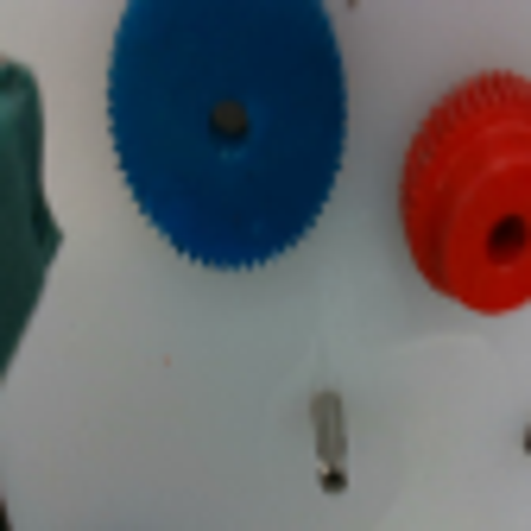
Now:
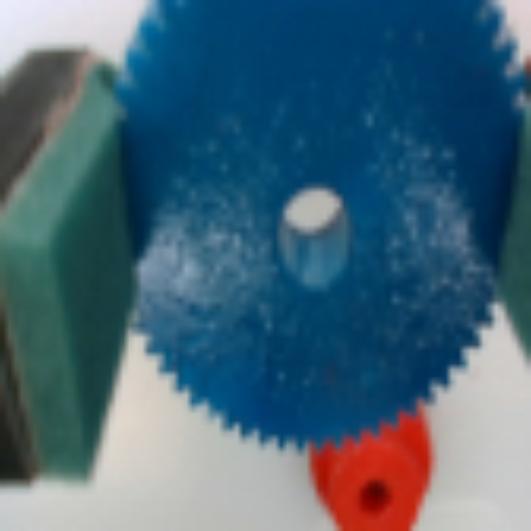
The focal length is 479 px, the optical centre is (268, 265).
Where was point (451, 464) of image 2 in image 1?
out of view
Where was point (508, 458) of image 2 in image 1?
out of view
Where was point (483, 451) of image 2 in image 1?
out of view
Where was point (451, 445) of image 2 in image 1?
out of view
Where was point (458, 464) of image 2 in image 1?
out of view
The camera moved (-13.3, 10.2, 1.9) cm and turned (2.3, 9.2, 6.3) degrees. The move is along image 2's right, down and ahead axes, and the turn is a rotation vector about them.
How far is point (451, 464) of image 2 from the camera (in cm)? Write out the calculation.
In image 1: out of view, so can't triangulate
Estimated depth: about 36.4 cm
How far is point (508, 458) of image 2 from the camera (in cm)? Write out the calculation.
In image 1: out of view, so can't triangulate
Estimated depth: about 36.9 cm
